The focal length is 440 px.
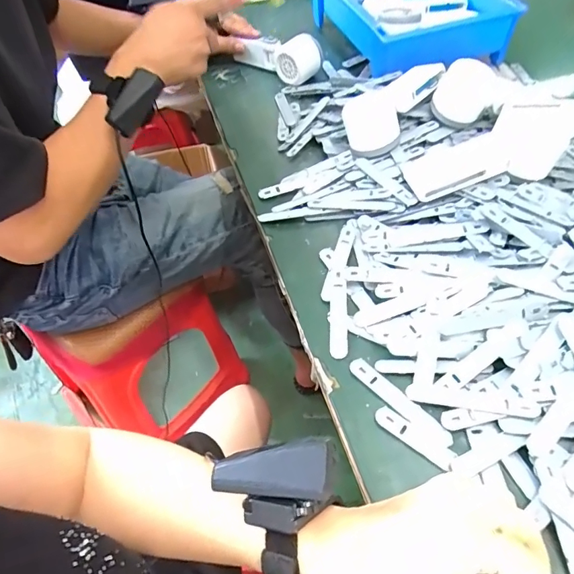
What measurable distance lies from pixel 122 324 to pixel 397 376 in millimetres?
538

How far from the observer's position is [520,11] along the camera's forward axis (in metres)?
0.622

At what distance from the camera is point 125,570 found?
210 millimetres

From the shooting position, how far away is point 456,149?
484mm

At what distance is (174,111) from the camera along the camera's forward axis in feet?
4.309

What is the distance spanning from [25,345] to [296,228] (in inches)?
20.49

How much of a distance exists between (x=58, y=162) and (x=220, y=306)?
36.58 inches

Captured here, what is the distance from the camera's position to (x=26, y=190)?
1.476 feet

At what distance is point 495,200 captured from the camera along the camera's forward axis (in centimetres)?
44.7

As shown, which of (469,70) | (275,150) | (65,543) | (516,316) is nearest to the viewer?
(65,543)

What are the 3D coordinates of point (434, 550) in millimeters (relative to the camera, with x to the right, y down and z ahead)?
(76, 136, 229)

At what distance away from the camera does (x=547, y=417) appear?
328 millimetres

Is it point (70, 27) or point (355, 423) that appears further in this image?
point (70, 27)

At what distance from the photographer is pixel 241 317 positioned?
1350mm

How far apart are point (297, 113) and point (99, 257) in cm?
35.2

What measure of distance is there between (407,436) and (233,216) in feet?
1.527

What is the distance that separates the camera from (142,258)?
62.9cm

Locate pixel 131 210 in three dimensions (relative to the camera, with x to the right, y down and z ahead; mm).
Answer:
(-236, -117, 676)

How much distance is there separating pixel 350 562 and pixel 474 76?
51.7cm

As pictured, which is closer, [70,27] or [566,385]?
[566,385]

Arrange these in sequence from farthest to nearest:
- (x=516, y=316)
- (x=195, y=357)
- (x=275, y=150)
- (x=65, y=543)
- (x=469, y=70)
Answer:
(x=195, y=357) > (x=275, y=150) > (x=469, y=70) > (x=516, y=316) > (x=65, y=543)

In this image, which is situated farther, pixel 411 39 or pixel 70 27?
pixel 70 27

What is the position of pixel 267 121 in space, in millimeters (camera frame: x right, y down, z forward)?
(-28, -233, 624)
